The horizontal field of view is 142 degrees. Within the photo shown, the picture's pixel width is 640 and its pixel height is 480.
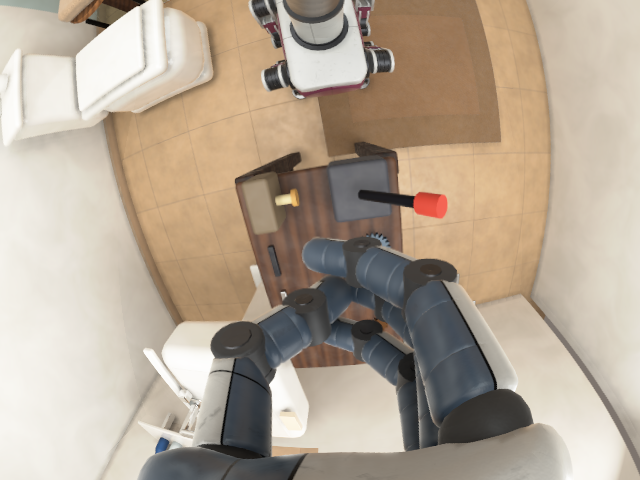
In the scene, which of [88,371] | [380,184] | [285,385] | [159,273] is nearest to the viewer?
[380,184]

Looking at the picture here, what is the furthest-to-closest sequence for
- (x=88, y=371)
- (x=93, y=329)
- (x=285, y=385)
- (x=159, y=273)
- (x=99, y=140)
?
(x=159, y=273) > (x=99, y=140) > (x=93, y=329) > (x=88, y=371) > (x=285, y=385)

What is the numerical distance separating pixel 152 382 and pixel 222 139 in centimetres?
180.6

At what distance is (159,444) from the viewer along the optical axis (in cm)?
90.4

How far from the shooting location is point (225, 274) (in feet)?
5.70

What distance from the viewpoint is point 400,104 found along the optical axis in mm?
1209

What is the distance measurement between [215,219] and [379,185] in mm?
1345

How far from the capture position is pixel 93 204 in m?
1.21

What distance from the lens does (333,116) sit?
1.27 meters

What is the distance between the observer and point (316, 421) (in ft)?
3.76

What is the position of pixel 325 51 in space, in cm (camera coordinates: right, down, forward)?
(1.8, -62.5, 69.6)

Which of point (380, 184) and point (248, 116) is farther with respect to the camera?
point (248, 116)

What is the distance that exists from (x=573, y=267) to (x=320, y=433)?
1872mm

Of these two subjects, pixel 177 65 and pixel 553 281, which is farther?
pixel 553 281

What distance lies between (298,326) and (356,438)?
133.7cm

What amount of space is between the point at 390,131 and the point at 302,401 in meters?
1.42

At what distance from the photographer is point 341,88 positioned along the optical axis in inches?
30.85

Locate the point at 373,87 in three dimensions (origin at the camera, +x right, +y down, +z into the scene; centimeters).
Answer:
(28.4, -81.0, 118.4)

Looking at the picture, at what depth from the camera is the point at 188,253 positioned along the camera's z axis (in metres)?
1.69

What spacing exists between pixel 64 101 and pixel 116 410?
5.983ft

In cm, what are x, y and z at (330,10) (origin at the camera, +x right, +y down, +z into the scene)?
(2.7, -58.0, 46.8)

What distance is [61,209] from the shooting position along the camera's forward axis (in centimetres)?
94.7

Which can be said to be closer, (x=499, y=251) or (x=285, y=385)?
(x=285, y=385)
